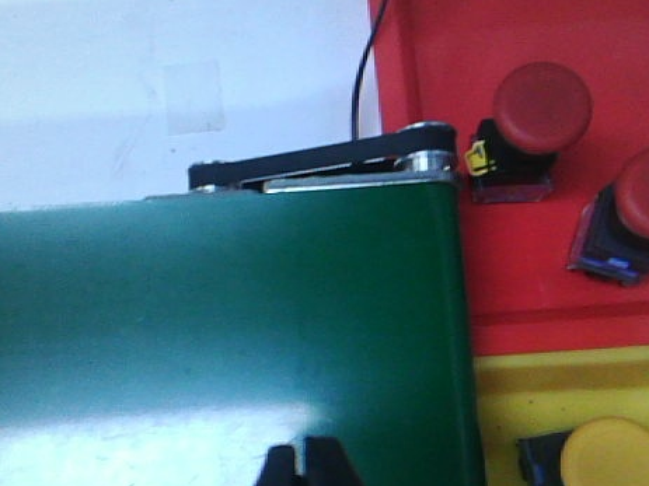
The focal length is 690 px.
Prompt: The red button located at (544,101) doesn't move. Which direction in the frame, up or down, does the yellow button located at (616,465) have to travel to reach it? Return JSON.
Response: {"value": "up"}

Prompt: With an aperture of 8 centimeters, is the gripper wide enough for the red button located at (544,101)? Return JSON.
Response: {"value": true}

